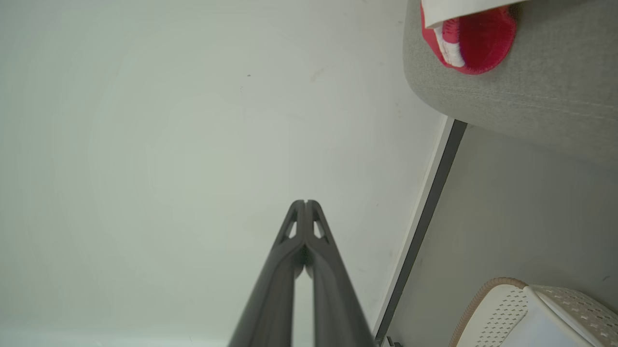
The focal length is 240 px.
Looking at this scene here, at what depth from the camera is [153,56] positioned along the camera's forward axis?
525 millimetres

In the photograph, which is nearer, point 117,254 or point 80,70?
point 80,70

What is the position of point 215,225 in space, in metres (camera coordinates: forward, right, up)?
(0.741, -0.287, -0.101)

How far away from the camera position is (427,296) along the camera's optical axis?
2.559ft

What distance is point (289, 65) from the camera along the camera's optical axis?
0.553m

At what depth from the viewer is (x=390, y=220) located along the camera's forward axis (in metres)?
0.775

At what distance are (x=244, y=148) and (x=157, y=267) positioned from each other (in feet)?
1.741

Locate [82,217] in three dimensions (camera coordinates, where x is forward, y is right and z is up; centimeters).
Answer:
(68.6, -67.2, -7.1)

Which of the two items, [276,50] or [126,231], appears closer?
[276,50]

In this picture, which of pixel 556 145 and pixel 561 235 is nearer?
pixel 556 145

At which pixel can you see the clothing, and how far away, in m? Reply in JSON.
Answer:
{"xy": [475, 41], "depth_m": 0.166}

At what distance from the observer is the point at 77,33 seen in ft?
1.599

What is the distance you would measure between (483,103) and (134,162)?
75.6 cm

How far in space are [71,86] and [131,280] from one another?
2.061 feet

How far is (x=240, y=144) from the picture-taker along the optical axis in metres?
0.632

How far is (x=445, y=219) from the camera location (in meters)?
0.721

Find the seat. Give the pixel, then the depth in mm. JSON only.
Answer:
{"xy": [540, 91], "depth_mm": 158}

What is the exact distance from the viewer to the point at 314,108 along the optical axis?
1.973 feet

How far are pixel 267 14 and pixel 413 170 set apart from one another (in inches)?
21.67
